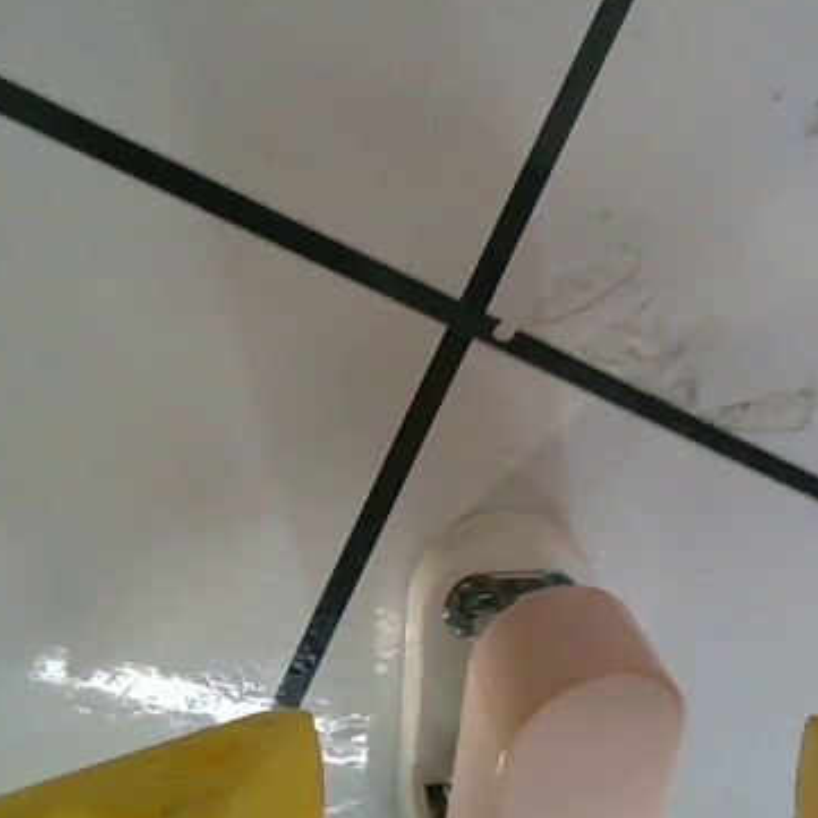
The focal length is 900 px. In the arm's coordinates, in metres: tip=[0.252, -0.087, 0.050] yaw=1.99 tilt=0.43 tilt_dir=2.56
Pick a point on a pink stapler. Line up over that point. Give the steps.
Pink stapler: pixel (547, 753)
Where the gripper would land: (559, 755)
Gap right in the image ≈ -0.002 m
Gap up in the image ≈ 0.001 m
Image right, in the arm's axes = (cos(yaw), sin(yaw)) = (cos(1.99), sin(1.99)) = (-0.407, 0.913)
Image up, in the arm's axes = (-sin(yaw), cos(yaw)) = (-0.913, -0.407)
Move = gap right × image right + gap up × image up = -0.002 × (-0.407, 0.913) + 0.001 × (-0.913, -0.407) = (0.000, -0.002) m
New position = tip + move = (0.252, -0.087) + (0.000, -0.002) = (0.252, -0.089) m
Length of the move = √(0.000² + (-0.002)²) = 0.002 m
Lined up before moving (within 0.02 m)? 0.002 < 0.02, so yes
